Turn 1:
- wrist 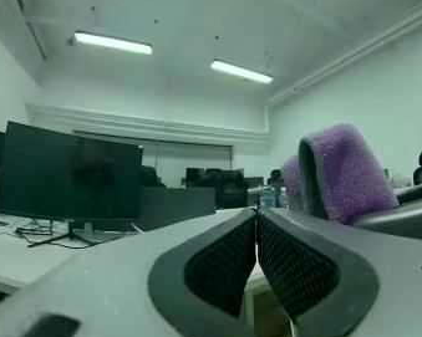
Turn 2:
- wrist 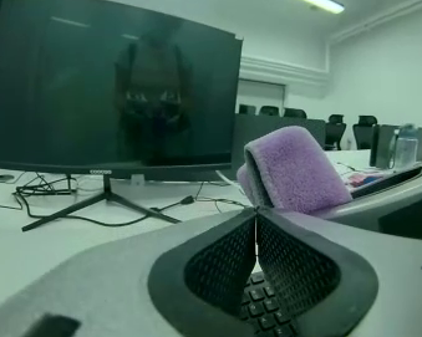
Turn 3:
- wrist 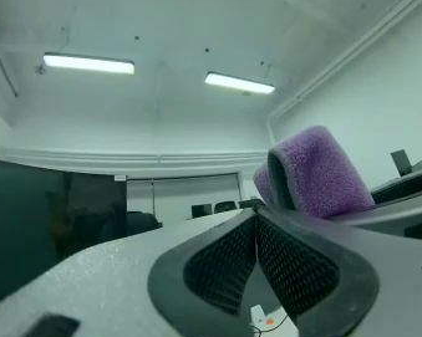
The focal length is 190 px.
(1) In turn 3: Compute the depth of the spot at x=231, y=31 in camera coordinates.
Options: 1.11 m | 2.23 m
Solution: 2.23 m
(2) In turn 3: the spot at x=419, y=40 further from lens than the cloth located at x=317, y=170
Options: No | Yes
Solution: Yes
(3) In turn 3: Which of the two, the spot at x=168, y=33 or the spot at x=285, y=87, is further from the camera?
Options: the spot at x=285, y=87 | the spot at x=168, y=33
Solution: the spot at x=285, y=87
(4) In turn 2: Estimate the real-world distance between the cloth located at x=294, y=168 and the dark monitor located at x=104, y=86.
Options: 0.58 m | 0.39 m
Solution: 0.39 m
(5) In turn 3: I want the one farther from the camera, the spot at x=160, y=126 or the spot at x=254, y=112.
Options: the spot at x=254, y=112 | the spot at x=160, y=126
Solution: the spot at x=254, y=112
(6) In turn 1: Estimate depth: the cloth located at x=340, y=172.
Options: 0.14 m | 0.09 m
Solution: 0.09 m
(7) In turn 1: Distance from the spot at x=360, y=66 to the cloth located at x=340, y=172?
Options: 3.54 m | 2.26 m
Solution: 3.54 m
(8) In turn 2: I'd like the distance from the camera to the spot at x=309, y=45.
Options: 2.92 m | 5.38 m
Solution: 2.92 m
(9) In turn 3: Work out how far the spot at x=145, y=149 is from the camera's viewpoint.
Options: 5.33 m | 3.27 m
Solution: 3.27 m
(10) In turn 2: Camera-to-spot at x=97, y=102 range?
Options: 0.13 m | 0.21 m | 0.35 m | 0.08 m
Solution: 0.35 m
